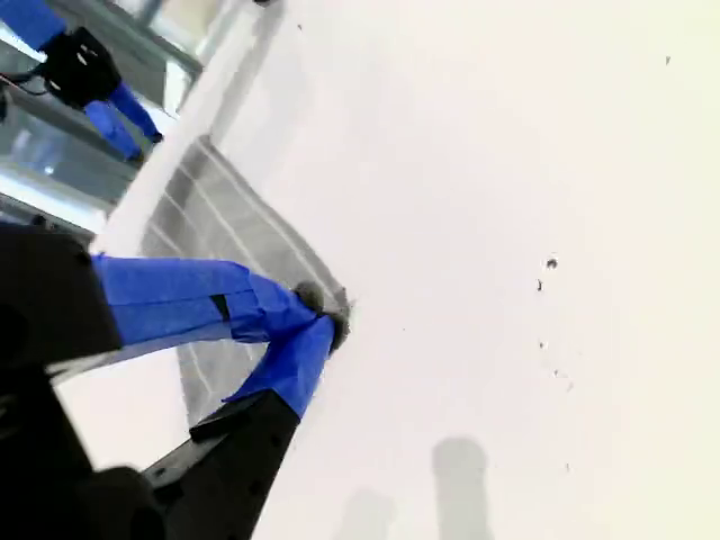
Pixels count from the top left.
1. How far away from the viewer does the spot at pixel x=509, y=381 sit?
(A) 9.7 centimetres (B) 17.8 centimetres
B
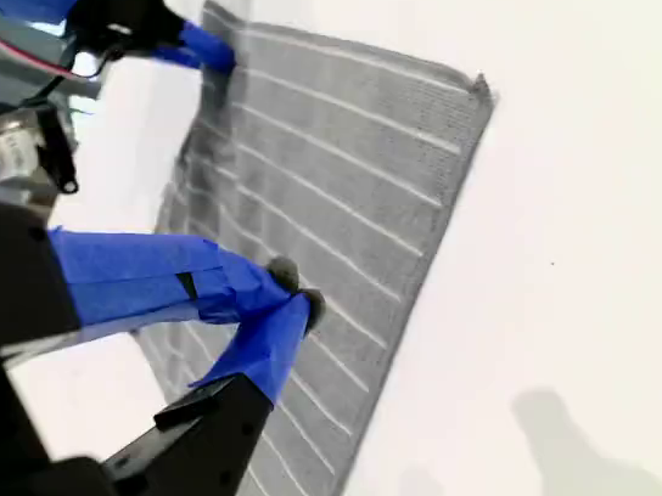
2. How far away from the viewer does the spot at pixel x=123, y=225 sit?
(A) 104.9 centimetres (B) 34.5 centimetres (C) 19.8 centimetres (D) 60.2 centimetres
D
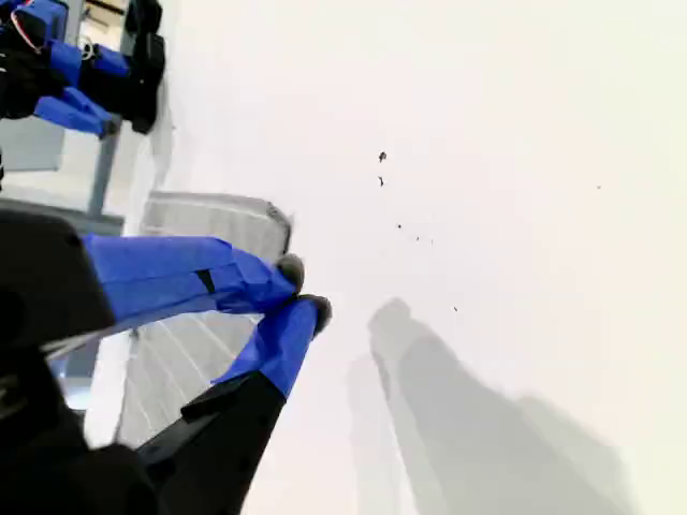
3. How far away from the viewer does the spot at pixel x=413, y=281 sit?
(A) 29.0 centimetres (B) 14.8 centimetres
B
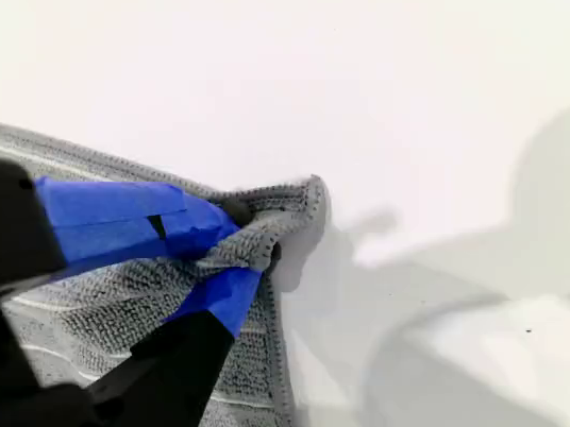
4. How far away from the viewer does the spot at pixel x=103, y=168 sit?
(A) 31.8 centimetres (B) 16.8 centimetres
B
